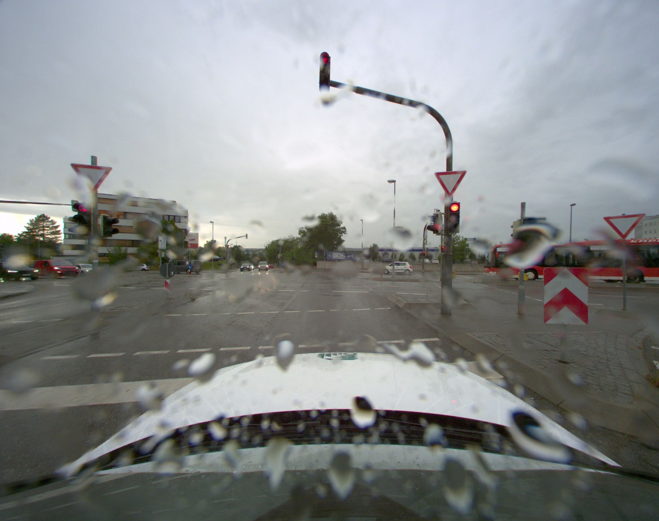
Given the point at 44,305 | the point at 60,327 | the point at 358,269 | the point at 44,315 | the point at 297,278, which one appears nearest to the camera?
the point at 60,327

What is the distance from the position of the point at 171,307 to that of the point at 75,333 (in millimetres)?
4071

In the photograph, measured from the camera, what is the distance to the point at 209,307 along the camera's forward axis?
8.24m

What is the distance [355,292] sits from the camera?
11.4 meters

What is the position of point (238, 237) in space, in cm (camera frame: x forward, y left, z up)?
(4268, 1658, 372)

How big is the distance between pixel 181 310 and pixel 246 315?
244cm

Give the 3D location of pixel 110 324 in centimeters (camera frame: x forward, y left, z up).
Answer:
(614, 557, -160)

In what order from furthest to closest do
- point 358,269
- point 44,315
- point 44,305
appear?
1. point 358,269
2. point 44,305
3. point 44,315

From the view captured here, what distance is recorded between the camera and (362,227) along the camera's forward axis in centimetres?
3987

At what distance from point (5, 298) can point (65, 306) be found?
571 cm

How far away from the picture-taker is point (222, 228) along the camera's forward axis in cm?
3997

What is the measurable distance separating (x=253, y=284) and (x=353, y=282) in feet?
23.0

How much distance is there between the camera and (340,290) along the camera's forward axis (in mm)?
12868

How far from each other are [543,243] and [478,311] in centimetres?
1735

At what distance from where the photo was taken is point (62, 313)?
766cm

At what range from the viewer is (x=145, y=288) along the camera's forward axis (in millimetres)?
9046

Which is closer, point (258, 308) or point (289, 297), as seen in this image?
point (258, 308)

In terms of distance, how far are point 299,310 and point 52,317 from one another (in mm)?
7185

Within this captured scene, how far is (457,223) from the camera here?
261 inches

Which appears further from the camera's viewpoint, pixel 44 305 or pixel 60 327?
pixel 44 305

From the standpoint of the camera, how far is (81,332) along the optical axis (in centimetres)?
541

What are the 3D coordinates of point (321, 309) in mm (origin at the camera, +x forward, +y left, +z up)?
(7663, 381, -1546)

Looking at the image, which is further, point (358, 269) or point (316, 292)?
point (358, 269)
